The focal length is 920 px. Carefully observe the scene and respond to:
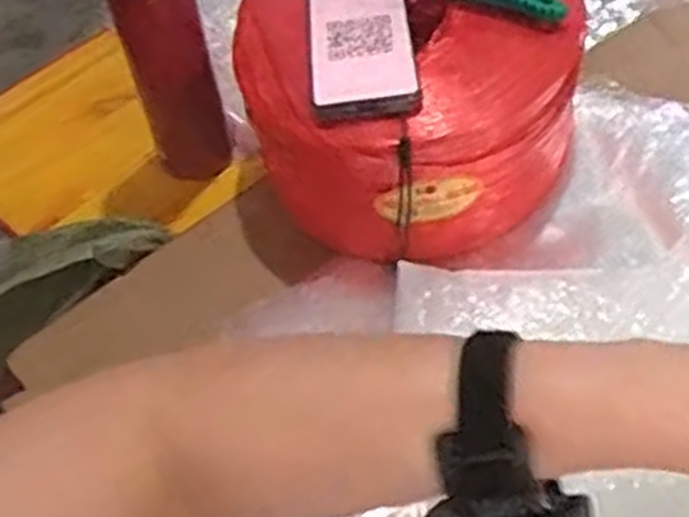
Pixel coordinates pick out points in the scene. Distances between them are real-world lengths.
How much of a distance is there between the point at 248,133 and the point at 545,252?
11.60 inches

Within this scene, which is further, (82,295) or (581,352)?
(82,295)

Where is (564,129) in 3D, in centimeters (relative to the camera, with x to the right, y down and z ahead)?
(17.5, -10.2, 71.8)

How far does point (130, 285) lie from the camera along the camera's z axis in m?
0.720

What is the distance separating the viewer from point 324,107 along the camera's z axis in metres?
0.622

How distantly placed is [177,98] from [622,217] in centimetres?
36.3

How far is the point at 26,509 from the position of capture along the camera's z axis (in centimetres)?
33.6

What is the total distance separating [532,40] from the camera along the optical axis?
652 millimetres

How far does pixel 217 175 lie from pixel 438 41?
0.790 feet

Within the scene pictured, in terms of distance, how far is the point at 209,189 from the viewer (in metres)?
0.790

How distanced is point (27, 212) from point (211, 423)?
51.9 centimetres

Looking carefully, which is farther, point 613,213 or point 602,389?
point 613,213

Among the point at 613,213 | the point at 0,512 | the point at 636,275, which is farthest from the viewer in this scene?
the point at 613,213

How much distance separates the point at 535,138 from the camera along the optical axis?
644mm

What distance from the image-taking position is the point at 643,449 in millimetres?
334

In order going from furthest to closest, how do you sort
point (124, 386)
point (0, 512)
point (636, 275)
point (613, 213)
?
point (613, 213) > point (636, 275) > point (124, 386) > point (0, 512)

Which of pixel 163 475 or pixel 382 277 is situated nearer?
pixel 163 475

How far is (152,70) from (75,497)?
43.4 cm

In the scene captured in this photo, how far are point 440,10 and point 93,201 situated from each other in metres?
0.333

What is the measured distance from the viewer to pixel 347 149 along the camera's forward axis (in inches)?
24.80

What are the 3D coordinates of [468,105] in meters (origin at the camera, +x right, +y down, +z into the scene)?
(0.086, -0.105, 0.622)

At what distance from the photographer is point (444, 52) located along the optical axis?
65.5 centimetres

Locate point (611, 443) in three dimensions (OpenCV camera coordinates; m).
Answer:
(0.097, 0.067, 0.337)
